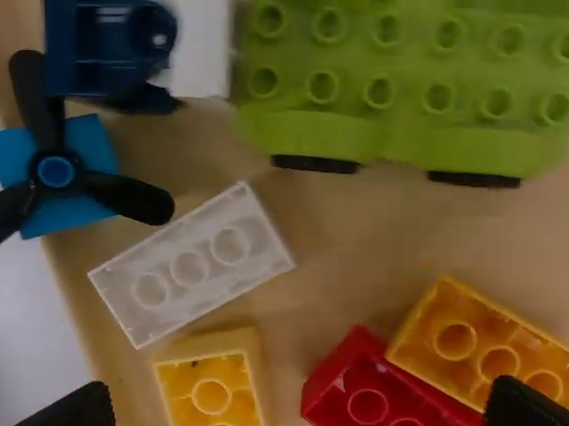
How do I reposition the tool tip sideways and up or down so it's aimed at the white block near (192, 265)? Roughly is fine. Spell it out.
Left by four centimetres; up by zero centimetres
How much should the hand move in the plane normal to the approach direction to point right at the red block near (403, 424)? Roughly is fine. Spell it out.
Right by four centimetres; down by four centimetres
In this wrist-cam shot, is the yellow block near (211, 406) on the left or the right side of the fingers?
Left
Looking at the image, does the orange-yellow block near (502, 349) sit to the right of the end effector?
Yes
Along the viewing direction, how far away is the red block near (403, 424)? Roughly is fine. Spell it out.
Fourteen centimetres
